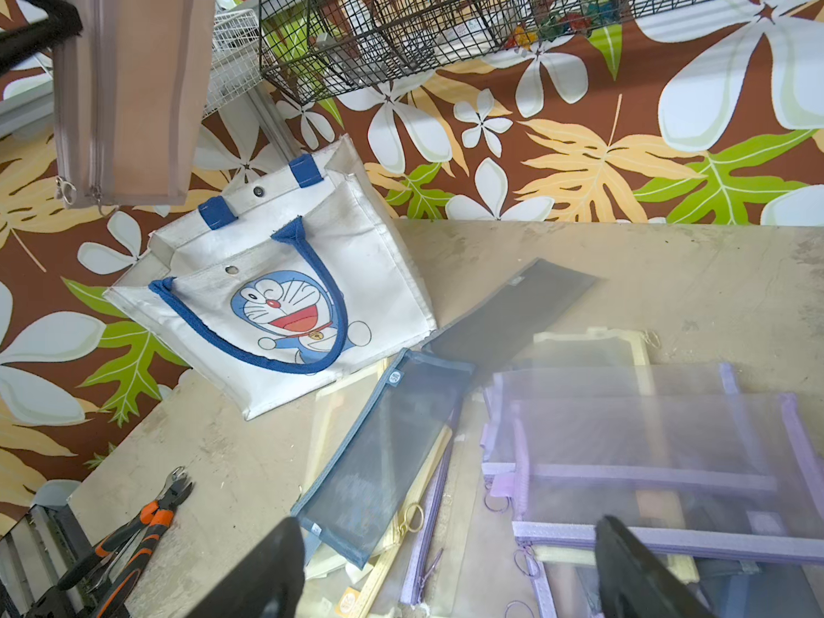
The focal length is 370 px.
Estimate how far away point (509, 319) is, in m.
0.506
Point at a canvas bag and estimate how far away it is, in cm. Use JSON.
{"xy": [378, 256], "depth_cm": 45.3}
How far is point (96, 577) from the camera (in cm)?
46.1
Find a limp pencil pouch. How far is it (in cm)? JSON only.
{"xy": [132, 103], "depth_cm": 32.1}
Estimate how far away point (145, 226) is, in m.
0.654
